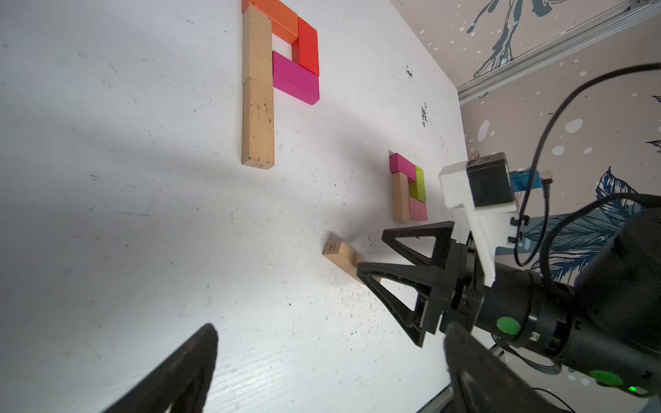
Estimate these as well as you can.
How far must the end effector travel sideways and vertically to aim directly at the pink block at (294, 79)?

left by 1.4 in, then up by 3.4 in

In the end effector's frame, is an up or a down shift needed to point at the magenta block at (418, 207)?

down

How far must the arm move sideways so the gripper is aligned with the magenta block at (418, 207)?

right by 6.0 in

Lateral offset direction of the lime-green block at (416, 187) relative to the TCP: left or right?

right

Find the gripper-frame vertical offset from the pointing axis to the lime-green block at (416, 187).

down by 2.9 in

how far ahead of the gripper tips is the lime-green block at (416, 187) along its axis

around 12.2 in

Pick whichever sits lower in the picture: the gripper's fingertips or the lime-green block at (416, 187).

the gripper's fingertips

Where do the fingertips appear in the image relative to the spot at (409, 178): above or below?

below

